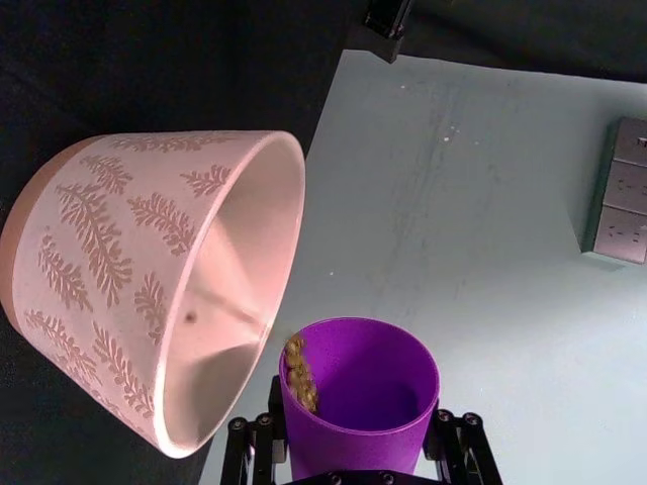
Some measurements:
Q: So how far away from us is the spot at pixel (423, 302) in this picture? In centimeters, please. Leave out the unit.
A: 74.5
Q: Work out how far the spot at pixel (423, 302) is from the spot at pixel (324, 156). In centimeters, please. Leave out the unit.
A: 34.9
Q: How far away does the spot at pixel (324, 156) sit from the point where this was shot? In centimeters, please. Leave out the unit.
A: 81.0
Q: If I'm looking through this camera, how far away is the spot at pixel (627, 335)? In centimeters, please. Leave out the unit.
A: 69.7
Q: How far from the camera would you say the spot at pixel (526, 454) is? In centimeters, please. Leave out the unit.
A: 68.6
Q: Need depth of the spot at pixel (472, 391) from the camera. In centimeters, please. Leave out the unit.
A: 71.2
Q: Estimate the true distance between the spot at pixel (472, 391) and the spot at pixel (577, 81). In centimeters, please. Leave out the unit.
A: 63.5
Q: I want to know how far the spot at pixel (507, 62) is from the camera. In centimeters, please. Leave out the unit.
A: 71.4
